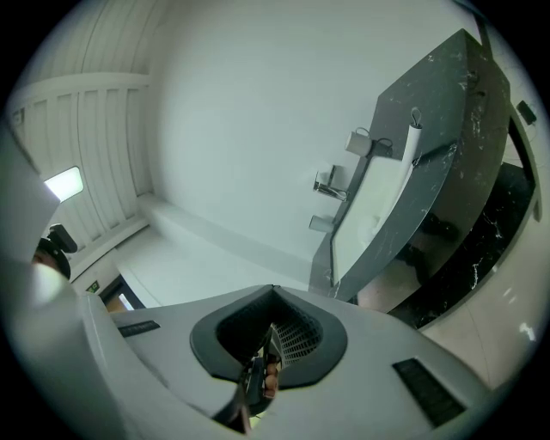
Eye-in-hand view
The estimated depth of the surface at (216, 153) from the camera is 80 centimeters.
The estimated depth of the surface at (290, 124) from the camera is 60 centimeters.
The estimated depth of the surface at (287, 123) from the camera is 60 centimeters.
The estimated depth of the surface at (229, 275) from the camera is 108 centimeters.
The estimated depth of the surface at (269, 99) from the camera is 55 centimeters.
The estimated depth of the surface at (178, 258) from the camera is 114 centimeters.
